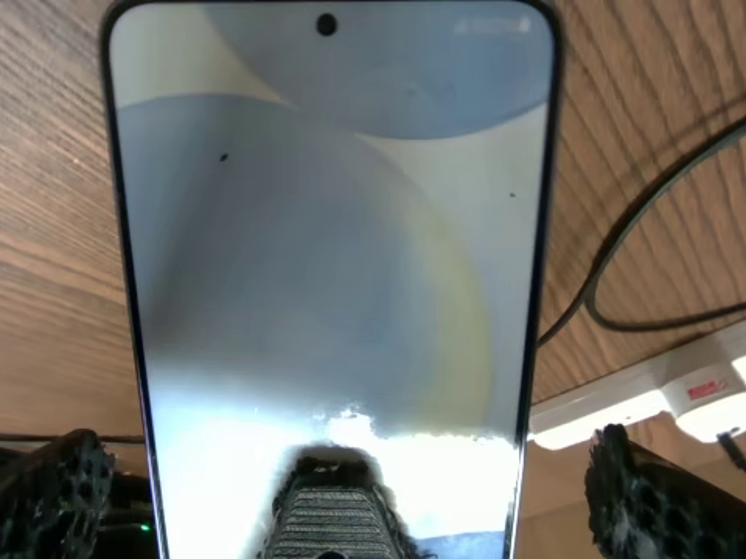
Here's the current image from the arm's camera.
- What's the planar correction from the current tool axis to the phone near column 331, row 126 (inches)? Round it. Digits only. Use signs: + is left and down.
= 0, -2
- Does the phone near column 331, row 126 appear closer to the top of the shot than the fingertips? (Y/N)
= Y
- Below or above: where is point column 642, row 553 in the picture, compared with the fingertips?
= below
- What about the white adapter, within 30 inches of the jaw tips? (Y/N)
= Y
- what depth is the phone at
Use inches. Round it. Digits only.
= 3
